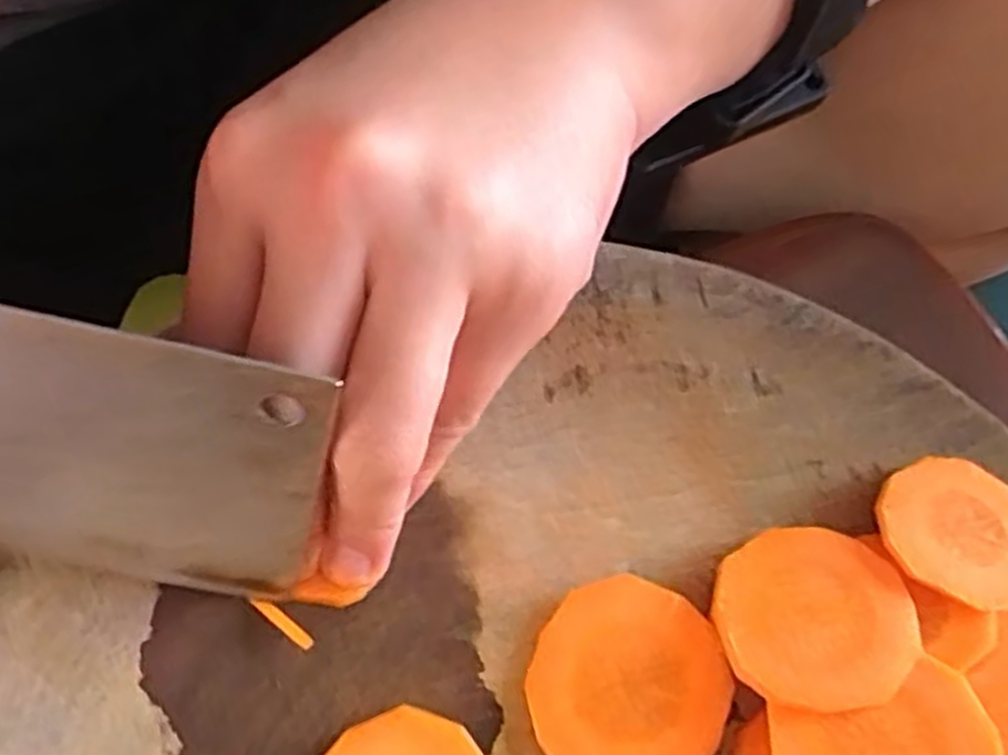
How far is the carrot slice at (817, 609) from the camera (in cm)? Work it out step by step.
Edges: (711, 620), (918, 620)
Actual size ~ 4.8 cm
Apparent size = 918 - 711 = 207 px
Focal length ~ 880 px
Depth = focal length * actual size / apparent size = 880 * 4.8 / 207 = 20.4 cm
